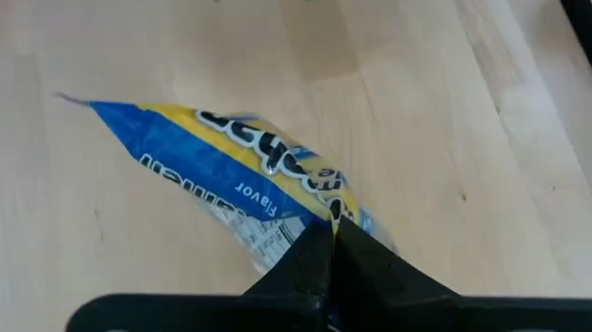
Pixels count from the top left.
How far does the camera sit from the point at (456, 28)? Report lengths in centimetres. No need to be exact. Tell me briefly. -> Along the camera's viewing axis, the point at (456, 28) is 27 centimetres out.
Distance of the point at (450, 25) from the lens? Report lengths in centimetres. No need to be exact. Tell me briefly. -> The z-distance from the camera to the point at (450, 25) is 27 centimetres.
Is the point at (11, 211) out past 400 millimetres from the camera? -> No.
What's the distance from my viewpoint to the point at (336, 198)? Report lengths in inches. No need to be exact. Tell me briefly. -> The camera is separated from the point at (336, 198) by 4 inches.
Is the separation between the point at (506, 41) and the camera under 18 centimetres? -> No.
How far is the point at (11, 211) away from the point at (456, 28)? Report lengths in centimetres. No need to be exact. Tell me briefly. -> The real-world distance between the point at (11, 211) and the point at (456, 28) is approximately 36 centimetres.
